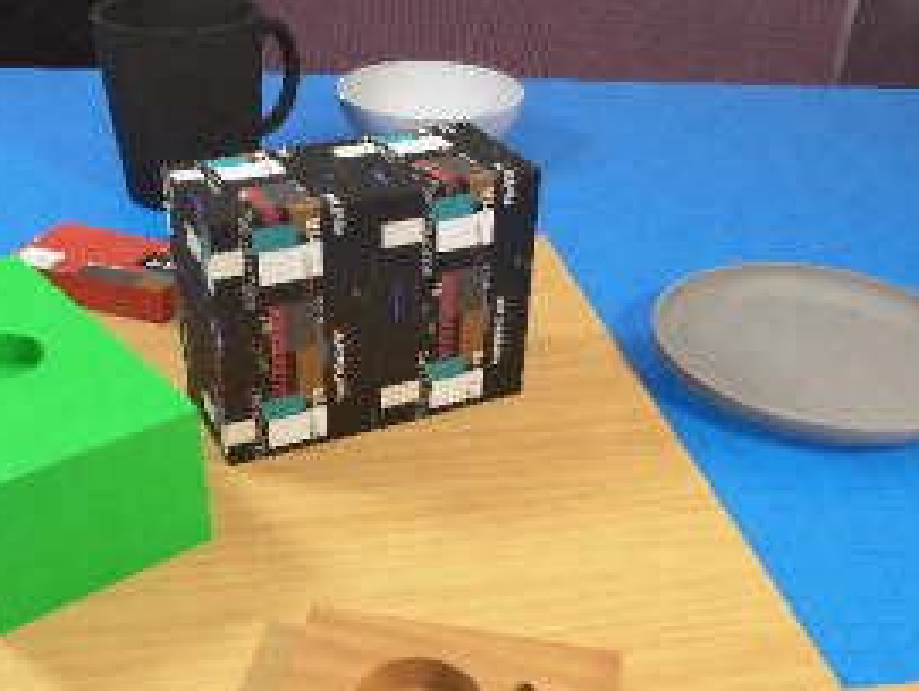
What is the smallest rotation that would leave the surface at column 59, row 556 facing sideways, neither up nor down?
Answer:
0 deg.
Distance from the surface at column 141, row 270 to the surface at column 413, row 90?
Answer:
0.301 metres.
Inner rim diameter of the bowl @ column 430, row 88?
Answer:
0.116 metres.
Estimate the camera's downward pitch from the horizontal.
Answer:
30 deg.
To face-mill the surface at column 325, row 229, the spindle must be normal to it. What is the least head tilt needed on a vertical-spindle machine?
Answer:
90 deg.
